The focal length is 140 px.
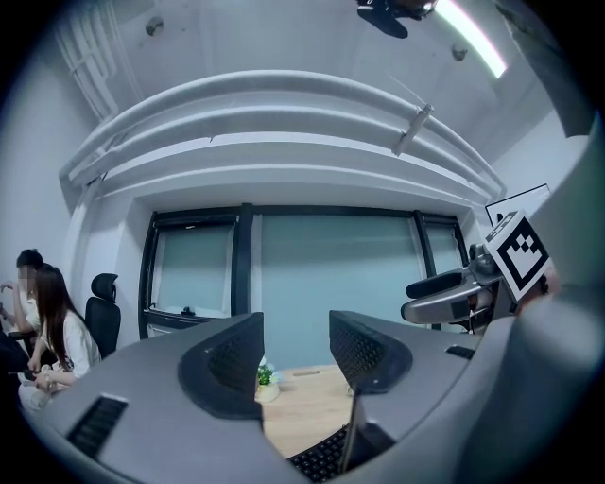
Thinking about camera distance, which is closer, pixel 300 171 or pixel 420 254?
pixel 300 171

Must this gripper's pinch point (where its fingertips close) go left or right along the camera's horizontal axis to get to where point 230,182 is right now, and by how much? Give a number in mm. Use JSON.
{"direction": "left", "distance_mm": 444}

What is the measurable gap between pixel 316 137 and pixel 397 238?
110.3 centimetres

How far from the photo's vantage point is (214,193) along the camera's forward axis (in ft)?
2.84

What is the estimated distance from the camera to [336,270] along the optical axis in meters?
1.06

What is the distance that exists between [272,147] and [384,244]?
45.82 inches

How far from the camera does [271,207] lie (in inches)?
43.31

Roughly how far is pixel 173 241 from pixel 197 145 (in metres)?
0.81

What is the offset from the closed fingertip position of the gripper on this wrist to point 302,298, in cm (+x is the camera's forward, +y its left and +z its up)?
(87.7, -0.2, -35.2)

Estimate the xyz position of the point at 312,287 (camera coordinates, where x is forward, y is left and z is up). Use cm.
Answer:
(101.3, -8.6, -33.5)

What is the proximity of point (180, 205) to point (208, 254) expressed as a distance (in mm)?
479

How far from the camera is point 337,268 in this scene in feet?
3.50

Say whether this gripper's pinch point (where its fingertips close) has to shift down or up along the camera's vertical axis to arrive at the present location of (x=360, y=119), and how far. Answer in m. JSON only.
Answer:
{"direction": "up", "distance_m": 0.735}

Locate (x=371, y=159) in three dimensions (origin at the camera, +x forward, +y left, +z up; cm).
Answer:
(88.4, -51.5, 60.1)

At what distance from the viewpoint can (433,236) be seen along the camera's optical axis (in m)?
1.22

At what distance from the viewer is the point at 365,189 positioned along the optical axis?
3.028ft

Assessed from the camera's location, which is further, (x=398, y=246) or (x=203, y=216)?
(x=398, y=246)

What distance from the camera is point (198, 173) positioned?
0.81 meters

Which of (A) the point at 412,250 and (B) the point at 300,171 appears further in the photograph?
(A) the point at 412,250

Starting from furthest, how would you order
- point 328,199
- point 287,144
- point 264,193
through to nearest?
point 328,199 → point 264,193 → point 287,144

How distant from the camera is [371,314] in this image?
98.4 cm

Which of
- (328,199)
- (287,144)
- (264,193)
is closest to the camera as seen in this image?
(287,144)

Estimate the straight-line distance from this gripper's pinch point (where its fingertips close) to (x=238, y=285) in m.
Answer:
0.90

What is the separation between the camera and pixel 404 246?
117.3 centimetres

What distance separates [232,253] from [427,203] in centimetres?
177.0

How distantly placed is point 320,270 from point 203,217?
1.00m

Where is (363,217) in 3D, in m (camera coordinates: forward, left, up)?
(1.212, -0.565, 0.219)
